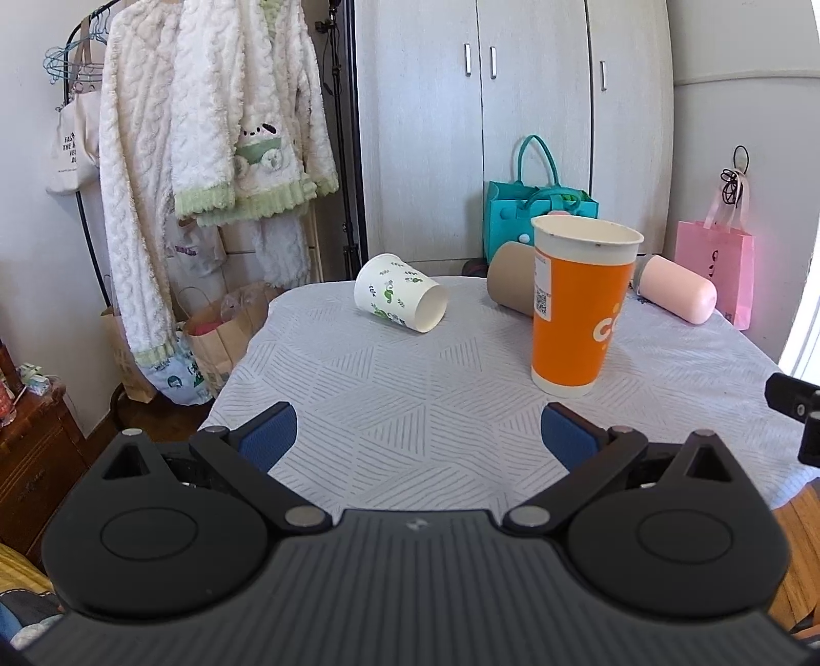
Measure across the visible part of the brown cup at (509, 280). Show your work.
Real size ≈ 7.5 cm
Edges: (509, 308), (511, 241)
Size in the image = sqrt((511 - 509)^2 + (308 - 241)^2) = 67 px
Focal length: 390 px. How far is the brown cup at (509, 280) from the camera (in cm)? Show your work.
Distance from the camera = focal length * real size / size in the image = 390 * 7.5 / 67 = 43.7 cm
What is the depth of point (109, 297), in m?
1.03
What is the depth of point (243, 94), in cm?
57.0
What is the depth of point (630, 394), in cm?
28.7
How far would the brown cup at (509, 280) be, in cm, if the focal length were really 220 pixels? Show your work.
Distance from the camera = focal length * real size / size in the image = 220 * 7.5 / 67 = 24.6 cm
